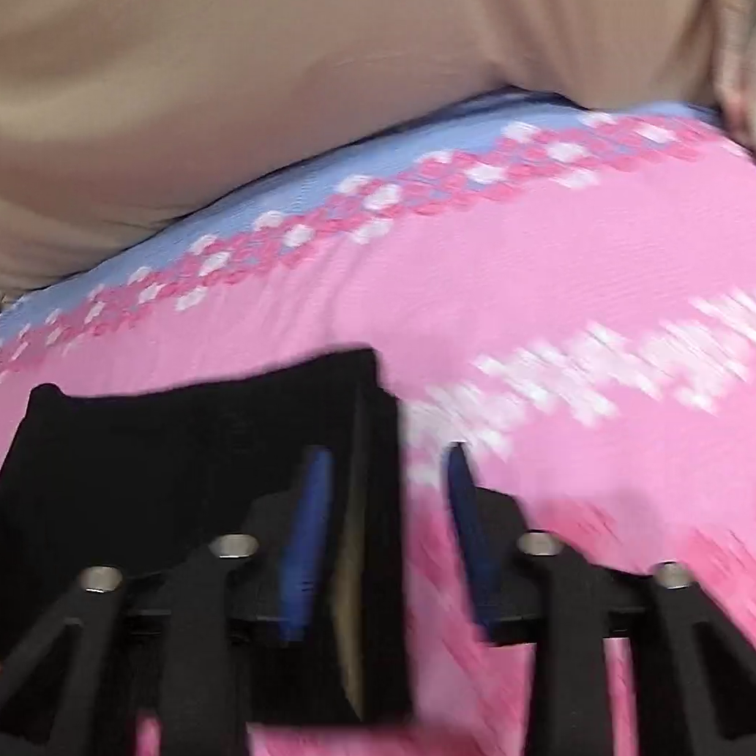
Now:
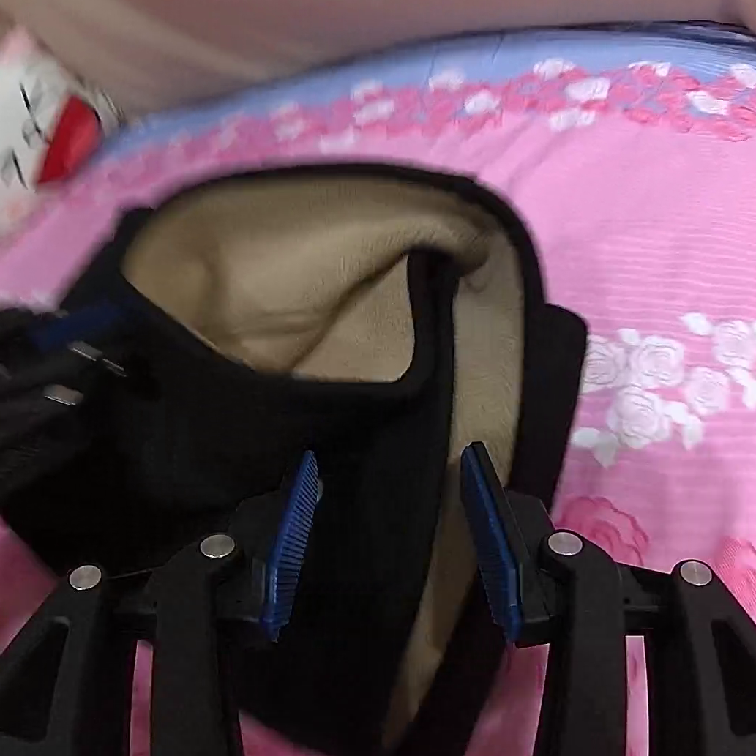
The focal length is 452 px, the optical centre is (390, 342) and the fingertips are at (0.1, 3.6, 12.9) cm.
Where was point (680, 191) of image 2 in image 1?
[467, 264]
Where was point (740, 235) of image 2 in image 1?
[524, 281]
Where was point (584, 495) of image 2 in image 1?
[431, 515]
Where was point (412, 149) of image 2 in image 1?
[250, 292]
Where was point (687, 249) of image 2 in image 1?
[477, 311]
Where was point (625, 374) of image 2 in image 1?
[440, 421]
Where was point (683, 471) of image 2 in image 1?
[504, 477]
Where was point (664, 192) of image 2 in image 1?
[453, 270]
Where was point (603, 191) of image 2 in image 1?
[404, 286]
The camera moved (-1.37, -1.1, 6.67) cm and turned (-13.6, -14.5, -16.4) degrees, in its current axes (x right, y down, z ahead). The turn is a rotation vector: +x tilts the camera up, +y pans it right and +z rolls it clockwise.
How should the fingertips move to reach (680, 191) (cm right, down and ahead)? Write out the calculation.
Match in image 1: (467, 264)
Lens distortion: too large to triangulate
Depth by eye ≈ 21.7 cm
Right of the camera ≈ 17.3 cm
Down from the camera ≈ -9.0 cm
Offset = (right, down, depth) − fingertips = (17.3, -9.0, 21.7) − (0.1, 3.6, 12.9) = (17.2, -12.6, 8.8) cm
Between the fingers? no
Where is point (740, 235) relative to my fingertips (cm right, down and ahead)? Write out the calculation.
Match in image 1: (524, 281)
Lens distortion: too large to triangulate
Depth by eye ≈ 18.6 cm
Right of the camera ≈ 19.1 cm
Down from the camera ≈ -5.9 cm
Offset = (right, down, depth) − fingertips = (19.1, -5.9, 18.6) − (0.1, 3.6, 12.9) = (19.0, -9.5, 5.7) cm
Between the fingers? no
